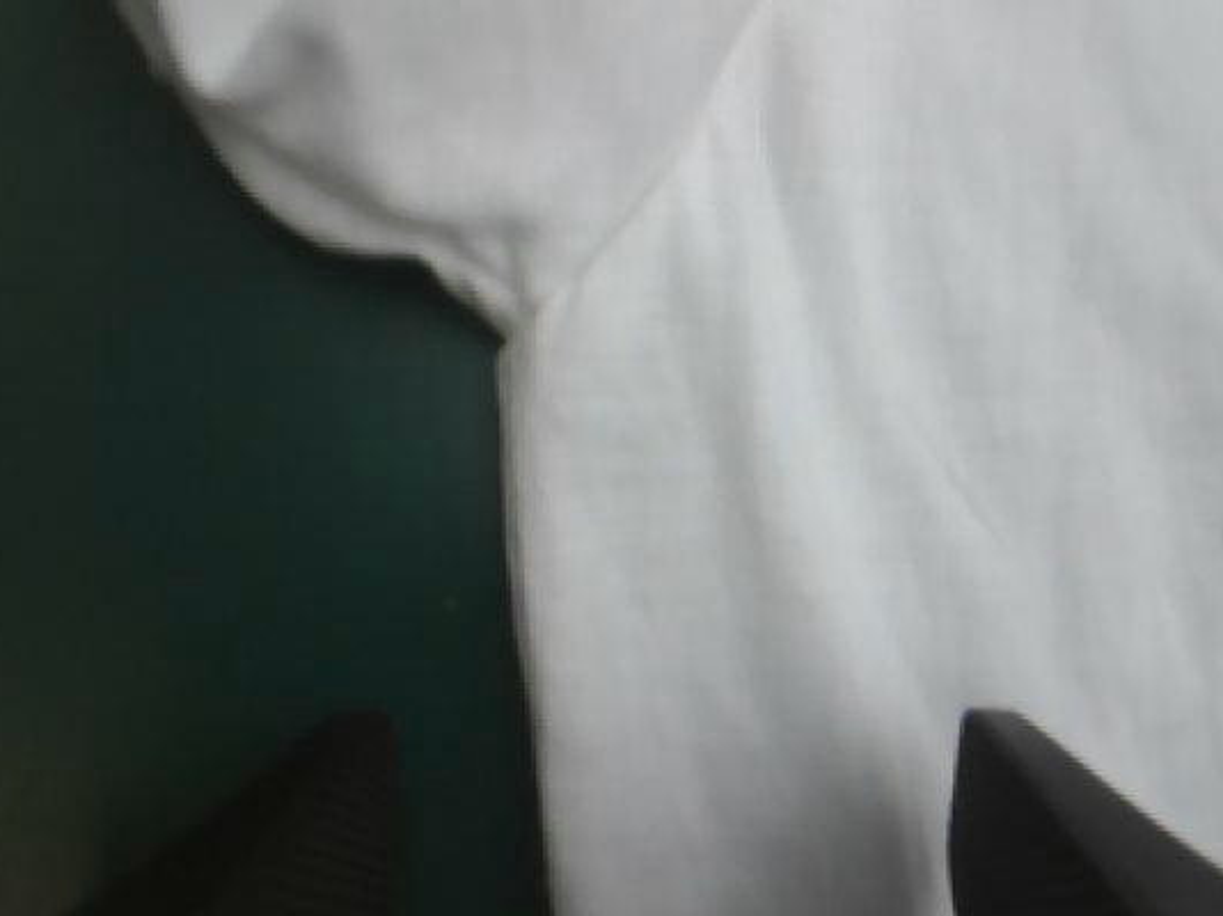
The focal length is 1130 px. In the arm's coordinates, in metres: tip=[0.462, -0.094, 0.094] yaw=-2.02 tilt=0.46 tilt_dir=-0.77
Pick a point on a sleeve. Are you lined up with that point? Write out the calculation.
Sleeve: at (452, 138)
Spot straight below the gripper: (672, 776)
Gap right in the image ~ -0.024 m
Gap up in the image ~ 0.072 m
Image right, in the arm's axes = (cos(yaw), sin(yaw)) = (cos(-2.02), sin(-2.02)) = (-0.434, -0.901)
Image up, in the arm's axes = (-sin(yaw), cos(yaw)) = (0.901, -0.434)
Move = gap right * image right + gap up * image up = -0.024 * (-0.434, -0.901) + 0.072 * (0.901, -0.434) = (0.075, -0.010) m
New position = tip + move = (0.462, -0.094) + (0.075, -0.010) = (0.537, -0.104) m
Length of the move = sqrt(0.075**2 + (-0.010)**2) = 0.076 m
Lined up (within 0.02 m)? 0.076 >= 0.02, so no
